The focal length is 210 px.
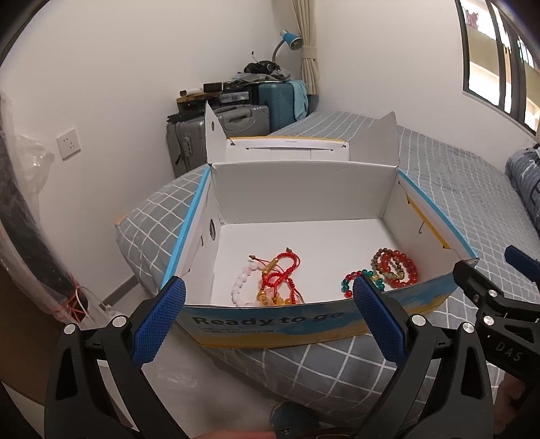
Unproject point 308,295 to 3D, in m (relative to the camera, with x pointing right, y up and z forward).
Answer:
(0.054, -0.099, 0.266)

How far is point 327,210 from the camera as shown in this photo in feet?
1.22

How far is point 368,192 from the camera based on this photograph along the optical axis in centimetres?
35.0

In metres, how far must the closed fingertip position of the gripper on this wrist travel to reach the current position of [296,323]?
0.06

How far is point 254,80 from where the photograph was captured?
876 millimetres

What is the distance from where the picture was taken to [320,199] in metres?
0.36

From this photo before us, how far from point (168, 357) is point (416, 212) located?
0.93m

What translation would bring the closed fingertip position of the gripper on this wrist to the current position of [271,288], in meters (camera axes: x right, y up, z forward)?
(0.003, -0.050, 0.125)

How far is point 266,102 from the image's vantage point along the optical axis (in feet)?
3.05

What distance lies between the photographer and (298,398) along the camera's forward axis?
249 millimetres

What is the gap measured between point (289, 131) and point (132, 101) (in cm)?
71.4

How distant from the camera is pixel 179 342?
0.70 meters

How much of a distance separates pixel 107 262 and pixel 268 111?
105.3cm

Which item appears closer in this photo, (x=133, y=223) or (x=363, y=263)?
(x=363, y=263)

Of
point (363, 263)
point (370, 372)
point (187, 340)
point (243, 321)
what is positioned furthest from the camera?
point (187, 340)

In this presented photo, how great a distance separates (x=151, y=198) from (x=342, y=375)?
0.54 metres

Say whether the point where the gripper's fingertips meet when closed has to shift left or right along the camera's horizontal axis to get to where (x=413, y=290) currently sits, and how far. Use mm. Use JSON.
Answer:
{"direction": "right", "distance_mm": 134}

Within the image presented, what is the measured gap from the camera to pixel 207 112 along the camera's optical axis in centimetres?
31.3

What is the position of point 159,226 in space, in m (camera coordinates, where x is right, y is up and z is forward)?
(-0.219, -0.009, 0.377)

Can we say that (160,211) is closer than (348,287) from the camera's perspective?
No

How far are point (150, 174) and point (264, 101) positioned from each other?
2.153ft

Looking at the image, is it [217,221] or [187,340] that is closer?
[217,221]

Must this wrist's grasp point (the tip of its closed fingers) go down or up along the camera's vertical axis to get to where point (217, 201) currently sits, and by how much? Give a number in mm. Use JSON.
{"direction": "up", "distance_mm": 69}

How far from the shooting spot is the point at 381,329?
73 mm

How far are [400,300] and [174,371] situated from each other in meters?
0.83

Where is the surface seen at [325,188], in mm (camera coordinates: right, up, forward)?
(97, 57, 343)

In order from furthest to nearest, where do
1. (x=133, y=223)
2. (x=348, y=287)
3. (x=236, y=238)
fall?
(x=133, y=223), (x=236, y=238), (x=348, y=287)
